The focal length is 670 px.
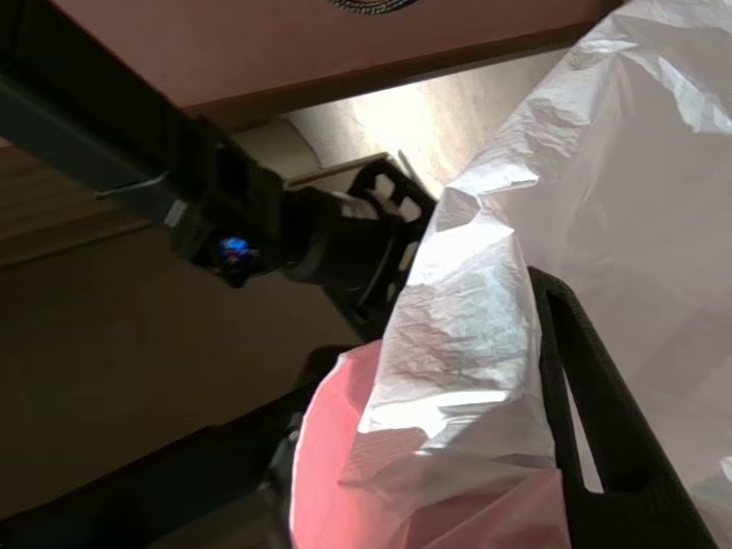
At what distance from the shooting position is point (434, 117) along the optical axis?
135.6cm

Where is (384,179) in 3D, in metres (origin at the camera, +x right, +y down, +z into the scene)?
(0.022, -0.099, 0.704)

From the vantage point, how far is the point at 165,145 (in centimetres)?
49.3

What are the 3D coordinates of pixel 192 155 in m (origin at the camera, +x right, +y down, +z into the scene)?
(-0.123, -0.086, 0.514)

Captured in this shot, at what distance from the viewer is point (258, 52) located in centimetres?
72.1

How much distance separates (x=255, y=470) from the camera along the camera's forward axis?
289 millimetres

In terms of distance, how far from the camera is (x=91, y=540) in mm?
268

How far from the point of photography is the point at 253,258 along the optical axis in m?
0.569

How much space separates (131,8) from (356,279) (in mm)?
321

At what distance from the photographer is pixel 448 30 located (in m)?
0.769

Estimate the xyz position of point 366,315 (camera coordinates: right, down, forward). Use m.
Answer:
(0.003, 0.040, 0.635)

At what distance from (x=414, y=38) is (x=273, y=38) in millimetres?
158

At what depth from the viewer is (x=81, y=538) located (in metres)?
0.266

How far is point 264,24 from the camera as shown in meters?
0.703
